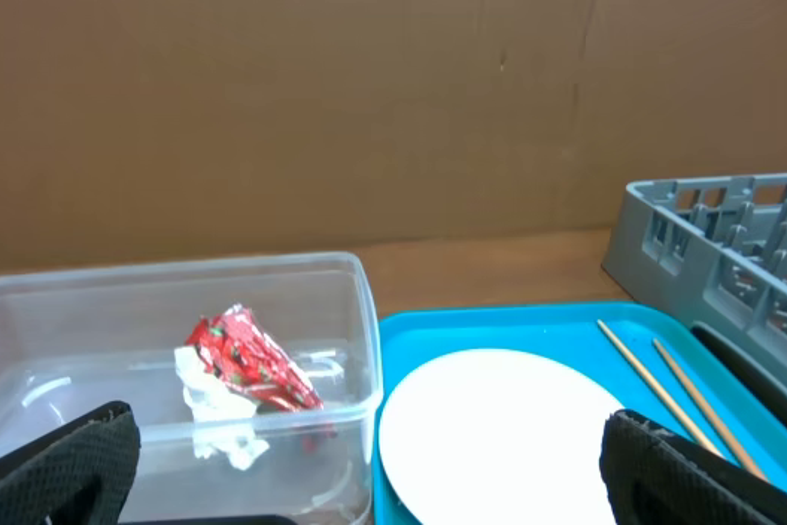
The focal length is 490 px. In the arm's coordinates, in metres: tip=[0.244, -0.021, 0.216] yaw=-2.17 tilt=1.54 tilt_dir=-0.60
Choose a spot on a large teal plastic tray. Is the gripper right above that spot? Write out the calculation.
Large teal plastic tray: at (552, 331)
Going straight down, the gripper lands: below the image
Gap right in the image ≈ 0.174 m
Gap up in the image ≈ 0.318 m
Image right, in the arm's axes = (cos(yaw), sin(yaw)) = (cos(-2.17), sin(-2.17)) = (-0.564, -0.826)
Image up, in the arm's axes = (-sin(yaw), cos(yaw)) = (0.826, -0.564)
Move = gap right × image right + gap up × image up = 0.174 × (-0.564, -0.826) + 0.318 × (0.826, -0.564) = (0.165, -0.323) m
Goal = tip + move = (0.244, -0.021) + (0.165, -0.323) = (0.409, -0.344) m
Distance to move = √(0.165² + (-0.323)²) = 0.363 m
Lined up (within 0.02 m)? 0.363 ≥ 0.02, so no
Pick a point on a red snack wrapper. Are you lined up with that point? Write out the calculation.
Red snack wrapper: at (246, 360)
Going straight down, the gripper lands: below the image
Gap right in the image ≈ -0.093 m
Gap up in the image ≈ 0.207 m
Image right, in the arm's axes = (cos(yaw), sin(yaw)) = (cos(-2.17), sin(-2.17)) = (-0.564, -0.826)
Image up, in the arm's axes = (-sin(yaw), cos(yaw)) = (0.826, -0.564)
Move = gap right × image right + gap up × image up = -0.093 × (-0.564, -0.826) + 0.207 × (0.826, -0.564) = (0.223, -0.040) m
Goal = tip + move = (0.244, -0.021) + (0.223, -0.040) = (0.467, -0.061) m
Distance to move = √(0.223² + (-0.040)²) = 0.227 m
Lined up (within 0.02 m)? 0.227 ≥ 0.02, so no
